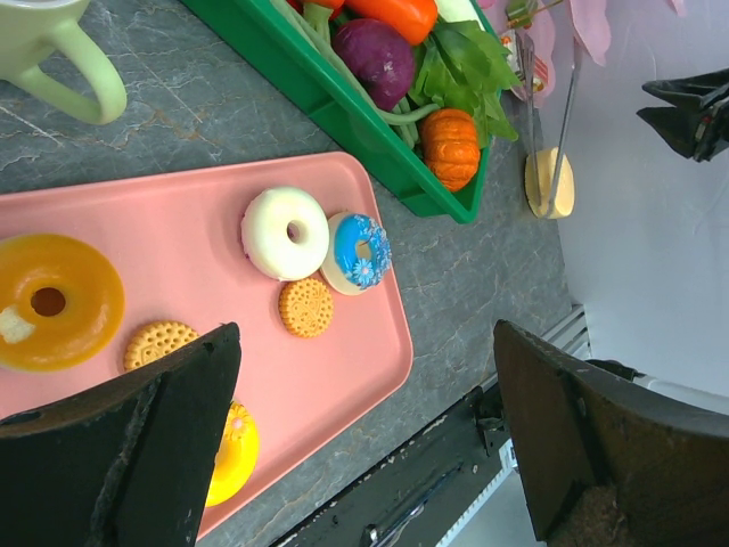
<question>Sweeping sideways from the photo's centre, which direction gets you to the edge without ever passing the yellow donut seen at (62,291), left or right?</question>
<answer>right</answer>
<question>Which way, right or left, should the robot turn its wrist to bring the yellow donut seen at (62,291) to the middle of the picture?</question>
<answer>left</answer>
